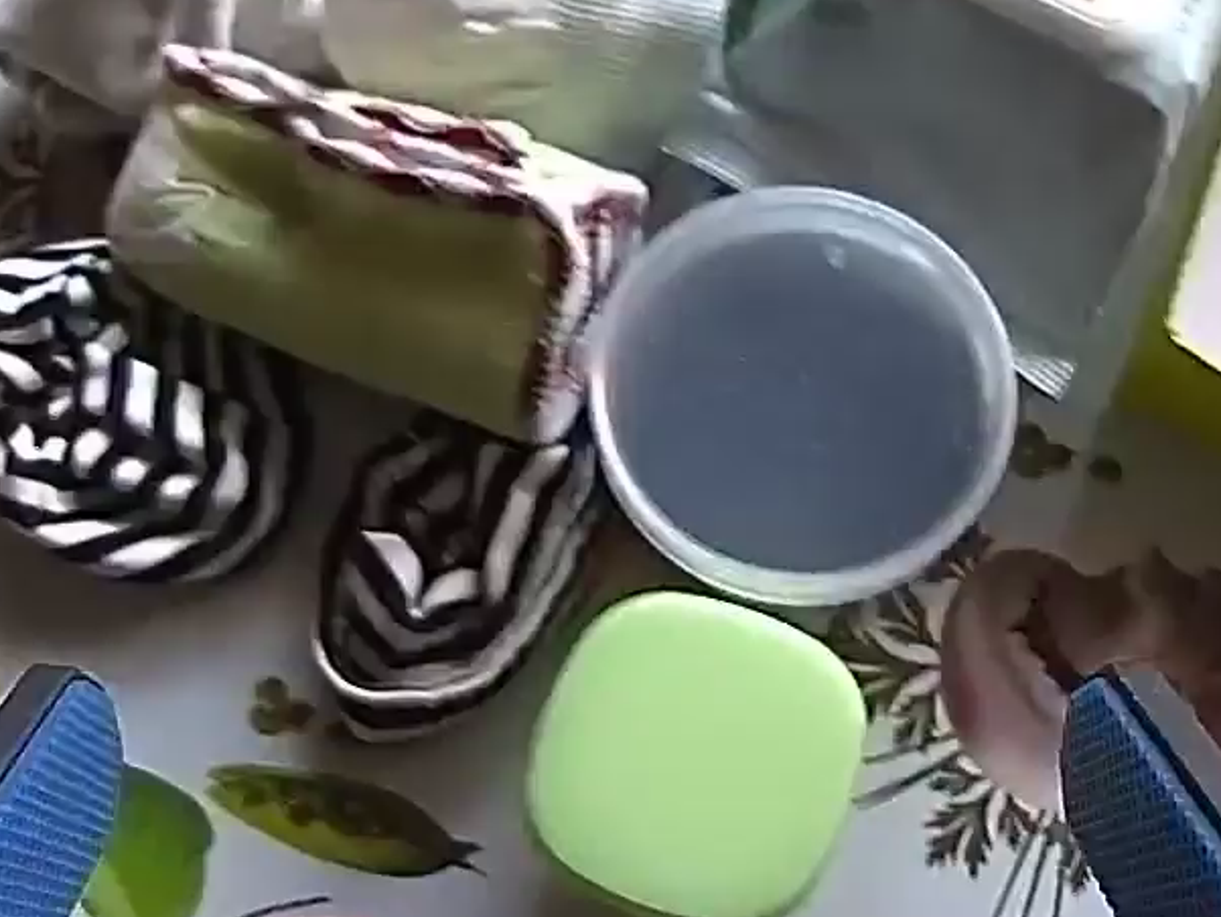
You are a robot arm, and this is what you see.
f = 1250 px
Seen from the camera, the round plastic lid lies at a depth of 20.5 centimeters.
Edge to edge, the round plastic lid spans 7.1 centimeters.
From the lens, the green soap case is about 17.9 centimeters away.
